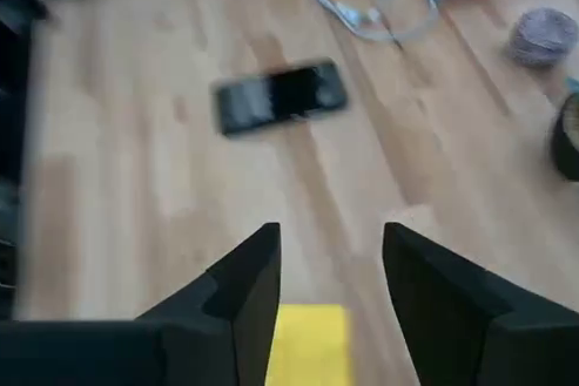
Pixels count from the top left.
(1) Longest visible extent of the black smartphone? Reply in plain English.
Solution: About 6.1 inches, I think.
(2) Need the farther of the microfiber cloth located at (x=310, y=360) and the black smartphone from the camera. Reply in plain English.
Solution: I'd go with the black smartphone.
